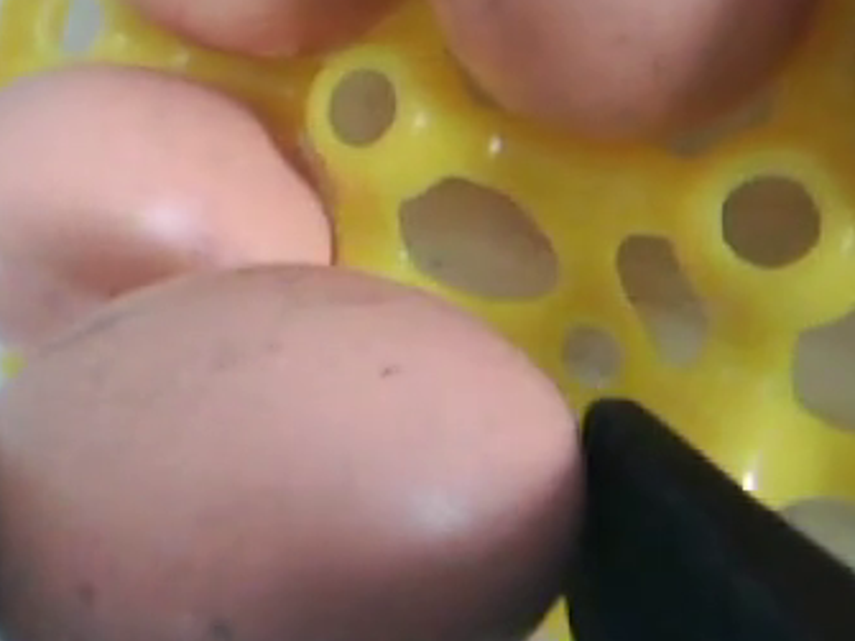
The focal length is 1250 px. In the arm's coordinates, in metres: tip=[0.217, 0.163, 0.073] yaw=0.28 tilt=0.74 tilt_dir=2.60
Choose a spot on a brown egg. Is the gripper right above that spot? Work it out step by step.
Brown egg: at (269, 463)
Going straight down, the gripper lands at: (263, 486)
Offset right in the picture ~ 0.014 m
Offset up in the picture ~ 0.004 m
Picture right, in the arm's axes = (cos(yaw), sin(yaw)) = (cos(0.28), sin(0.28)) = (0.961, 0.276)
Picture up, in the arm's axes = (-sin(yaw), cos(yaw)) = (-0.276, 0.961)
Move = offset right * picture right + offset up * picture up = 0.014 * (0.961, 0.276) + 0.004 * (-0.276, 0.961) = (0.012, 0.008) m
Target = tip + move = (0.217, 0.163) + (0.012, 0.008) = (0.229, 0.171) m
Distance to move = sqrt(0.012**2 + 0.008**2) = 0.014 m
Lined up (within 0.02 m)? 0.014 < 0.02, so yes
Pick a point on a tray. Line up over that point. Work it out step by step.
Tray: at (606, 233)
Going straight down, the gripper lands at: (263, 486)
Offset right in the picture ~ 0.024 m
Offset up in the picture ~ 0.026 m
Picture right, in the arm's axes = (cos(yaw), sin(yaw)) = (cos(0.28), sin(0.28)) = (0.961, 0.276)
Picture up, in the arm's axes = (-sin(yaw), cos(yaw)) = (-0.276, 0.961)
Move = offset right * picture right + offset up * picture up = 0.024 * (0.961, 0.276) + 0.026 * (-0.276, 0.961) = (0.016, 0.032) m
Target = tip + move = (0.217, 0.163) + (0.016, 0.032) = (0.233, 0.195) m
Distance to move = sqrt(0.016**2 + 0.032**2) = 0.036 m
Lined up before the move (within 0.02 m)? 0.036 >= 0.02, so no
